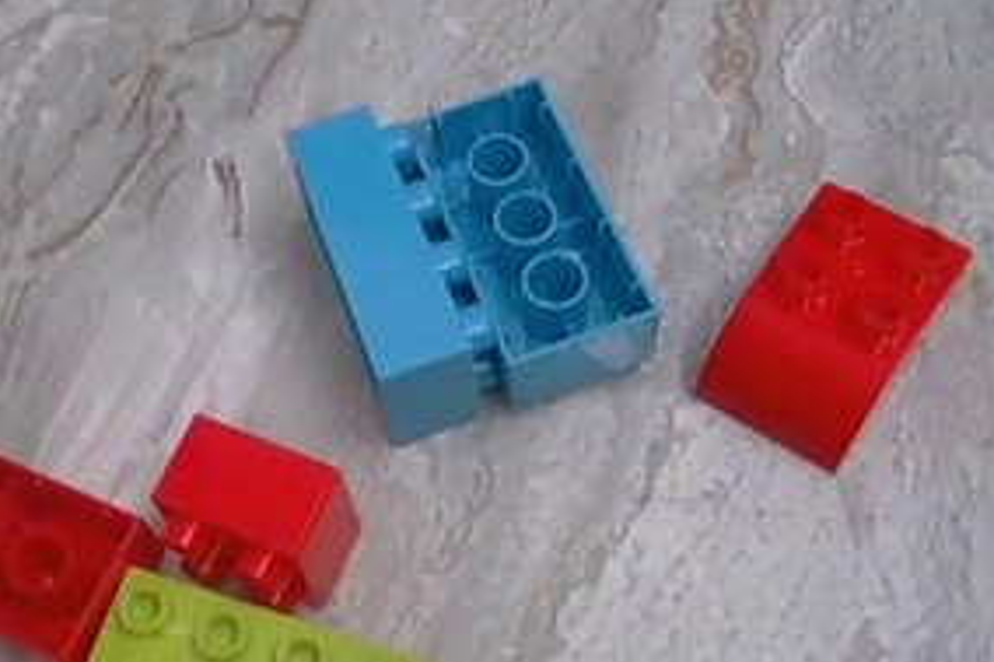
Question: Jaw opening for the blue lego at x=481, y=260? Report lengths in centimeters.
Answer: 5.9 cm

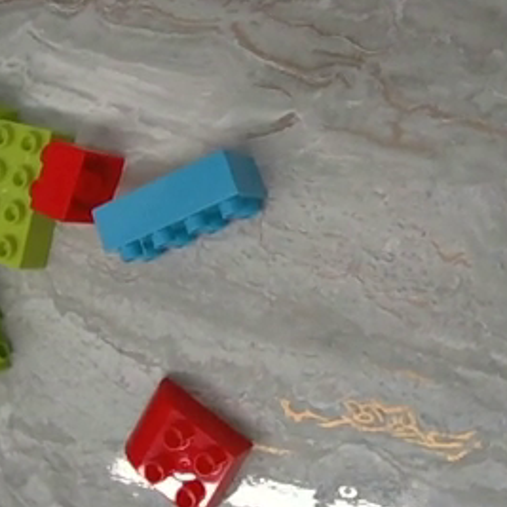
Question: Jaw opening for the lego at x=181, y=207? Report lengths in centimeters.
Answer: 2.8 cm

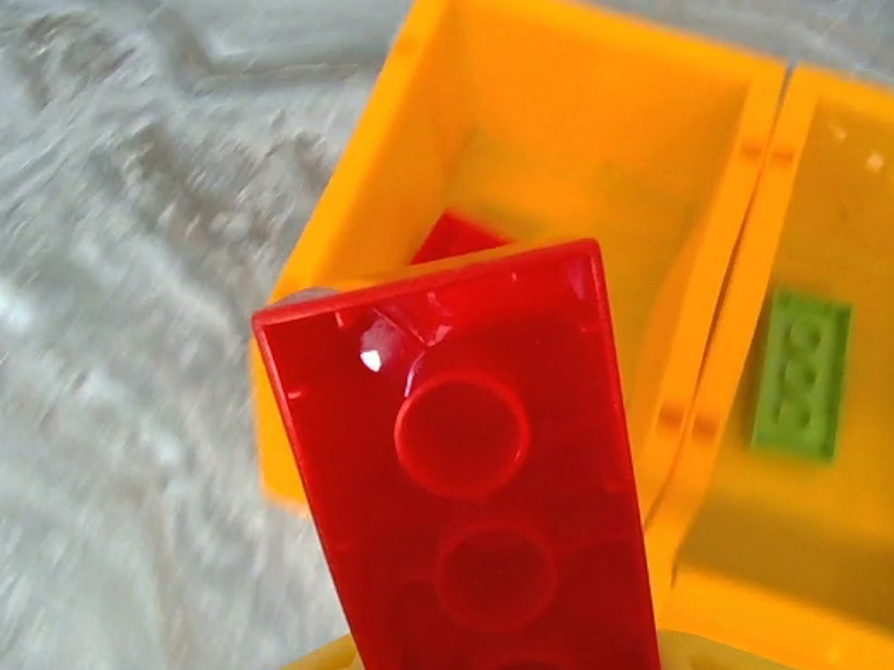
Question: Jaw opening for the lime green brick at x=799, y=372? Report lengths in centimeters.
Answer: 3.2 cm

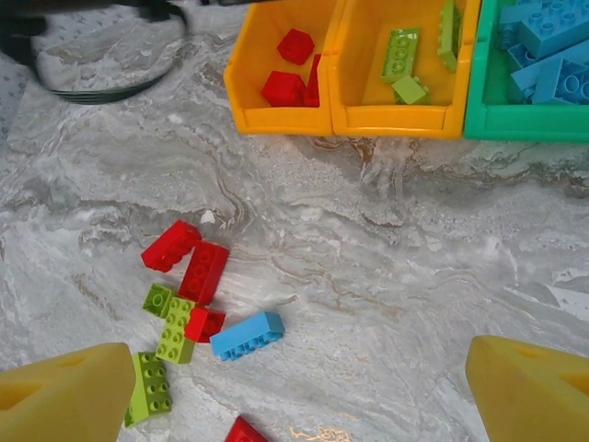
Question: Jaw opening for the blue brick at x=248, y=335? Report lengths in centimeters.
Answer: 2.8 cm

